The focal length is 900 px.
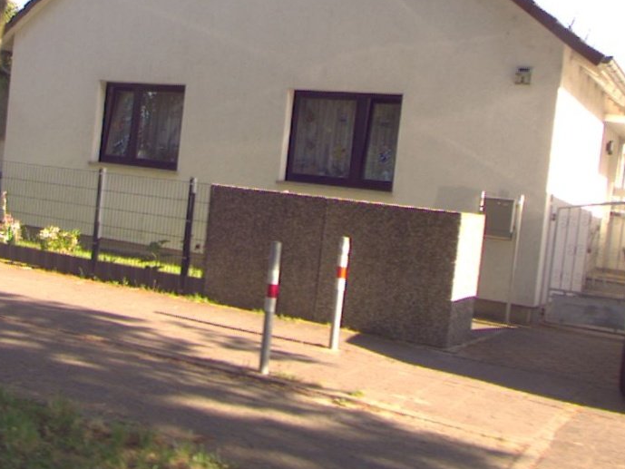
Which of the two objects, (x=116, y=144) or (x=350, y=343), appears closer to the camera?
(x=350, y=343)

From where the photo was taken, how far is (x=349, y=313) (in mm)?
9104

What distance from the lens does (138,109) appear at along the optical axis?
539 inches

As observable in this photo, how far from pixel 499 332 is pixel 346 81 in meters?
3.76

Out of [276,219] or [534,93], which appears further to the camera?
[534,93]

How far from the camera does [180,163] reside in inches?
515

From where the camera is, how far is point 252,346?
25.0ft

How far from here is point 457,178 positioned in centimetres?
1150

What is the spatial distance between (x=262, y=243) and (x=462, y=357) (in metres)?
2.34

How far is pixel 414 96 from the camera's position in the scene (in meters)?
11.7

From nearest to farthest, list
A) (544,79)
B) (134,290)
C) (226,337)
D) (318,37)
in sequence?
1. (226,337)
2. (134,290)
3. (544,79)
4. (318,37)

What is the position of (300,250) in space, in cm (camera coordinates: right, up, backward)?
(-14, -16, -931)

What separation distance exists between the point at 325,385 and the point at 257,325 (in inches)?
90.5

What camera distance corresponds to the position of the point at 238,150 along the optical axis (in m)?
12.7

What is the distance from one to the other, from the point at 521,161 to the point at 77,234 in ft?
22.1

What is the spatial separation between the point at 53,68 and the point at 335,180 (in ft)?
17.0

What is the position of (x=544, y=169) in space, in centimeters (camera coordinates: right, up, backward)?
(270, 75, -1110)

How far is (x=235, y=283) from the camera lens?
9647 millimetres

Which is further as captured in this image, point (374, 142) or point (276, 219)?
point (374, 142)

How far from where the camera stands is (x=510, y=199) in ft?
37.0

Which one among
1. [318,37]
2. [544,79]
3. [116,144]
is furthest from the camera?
[116,144]

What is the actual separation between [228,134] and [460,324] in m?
5.16

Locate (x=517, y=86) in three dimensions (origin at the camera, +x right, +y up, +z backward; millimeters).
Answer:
(2422, 1716, -11186)
